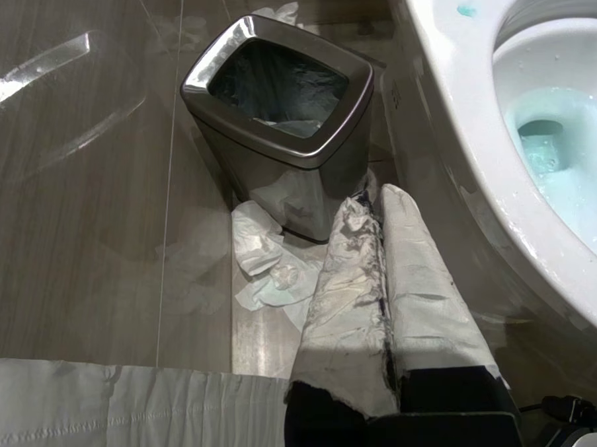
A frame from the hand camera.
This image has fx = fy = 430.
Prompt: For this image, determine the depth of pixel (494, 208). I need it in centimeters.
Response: That's 33.8 centimeters.

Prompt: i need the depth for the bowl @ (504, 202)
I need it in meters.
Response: Depth: 0.338 meters.

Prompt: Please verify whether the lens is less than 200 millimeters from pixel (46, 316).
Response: No.

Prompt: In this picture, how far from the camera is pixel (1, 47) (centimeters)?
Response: 28.2 centimeters.

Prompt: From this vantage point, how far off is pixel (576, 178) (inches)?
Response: Looks like 21.0 inches.

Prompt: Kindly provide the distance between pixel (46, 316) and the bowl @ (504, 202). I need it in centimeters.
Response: Best guess: 34.2 centimeters.

